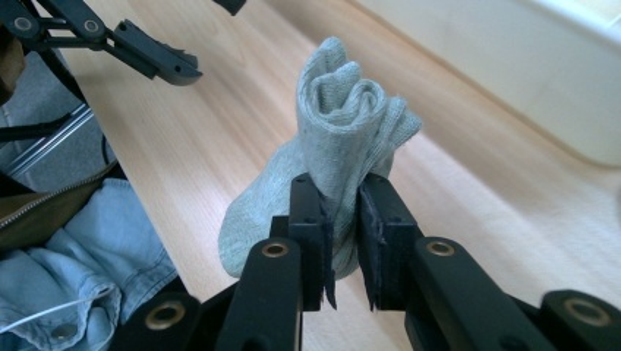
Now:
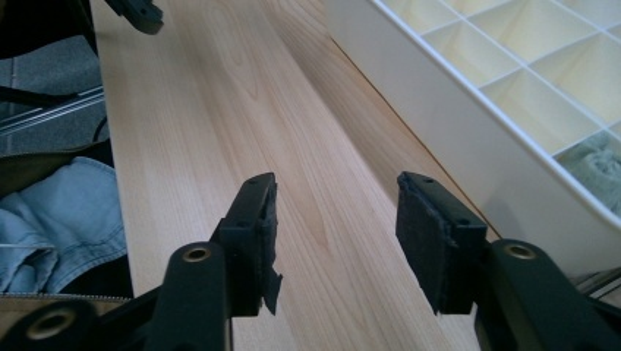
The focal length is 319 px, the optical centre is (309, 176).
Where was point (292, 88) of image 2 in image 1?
[279, 41]
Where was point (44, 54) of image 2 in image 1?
[24, 84]
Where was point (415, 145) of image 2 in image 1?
[432, 63]
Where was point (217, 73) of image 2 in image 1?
[196, 50]
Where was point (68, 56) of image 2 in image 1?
[46, 78]
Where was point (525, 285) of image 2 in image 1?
on the gripper
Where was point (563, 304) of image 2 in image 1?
on the gripper
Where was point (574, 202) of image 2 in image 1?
out of view
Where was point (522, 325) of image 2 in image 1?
on the gripper
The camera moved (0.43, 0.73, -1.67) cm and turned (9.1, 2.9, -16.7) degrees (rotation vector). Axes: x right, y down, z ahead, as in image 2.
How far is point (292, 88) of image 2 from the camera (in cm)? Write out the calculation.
Match in image 1: (279, 41)
Lens distortion: small
Without the rotation = (279, 41) rotated by (-9.1, -2.9, 16.7) degrees = (296, 92)
Shift in x = 296 - 292 = 4 px, too small to triangulate
Depth by eye: about 27.6 cm
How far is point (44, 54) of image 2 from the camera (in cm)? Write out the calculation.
Match in image 1: (24, 84)
Lens distortion: small
Without the rotation = (24, 84) rotated by (-9.1, -2.9, 16.7) degrees = (42, 55)
Shift in x = 42 - 44 = -2 px, too small to triangulate
Depth by eye: about 146.8 cm
